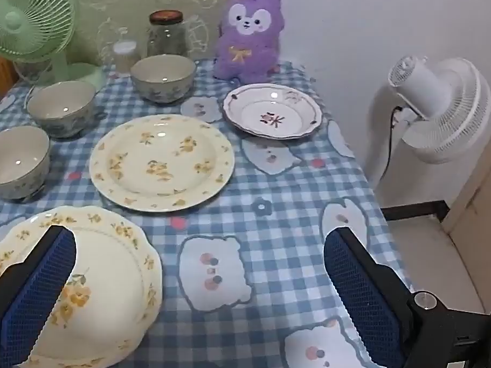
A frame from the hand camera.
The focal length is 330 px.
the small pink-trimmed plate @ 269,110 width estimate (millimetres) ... 176
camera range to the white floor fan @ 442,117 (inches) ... 25.0
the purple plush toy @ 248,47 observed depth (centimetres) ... 65.6
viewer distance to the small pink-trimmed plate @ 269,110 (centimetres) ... 61.0
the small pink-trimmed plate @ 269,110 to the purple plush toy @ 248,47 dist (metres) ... 0.146
